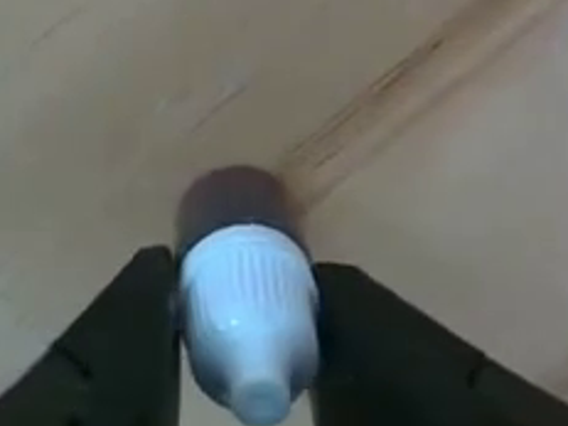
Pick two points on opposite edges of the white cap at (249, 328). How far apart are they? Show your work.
Real size ≈ 2.4 cm
Edges: (249, 225), (249, 424)
Size in the image = 424 − 225 = 199 px
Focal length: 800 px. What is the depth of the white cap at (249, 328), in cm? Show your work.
Depth = focal length × real size ÷ size in the image = 800 × 2.4 ÷ 199 = 9.6 cm
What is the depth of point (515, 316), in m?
0.12
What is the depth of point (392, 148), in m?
0.12
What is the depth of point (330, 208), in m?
0.12
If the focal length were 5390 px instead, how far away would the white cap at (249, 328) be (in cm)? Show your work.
Depth = focal length × real size ÷ size in the image = 5390 × 2.4 ÷ 199 = 65.0 cm
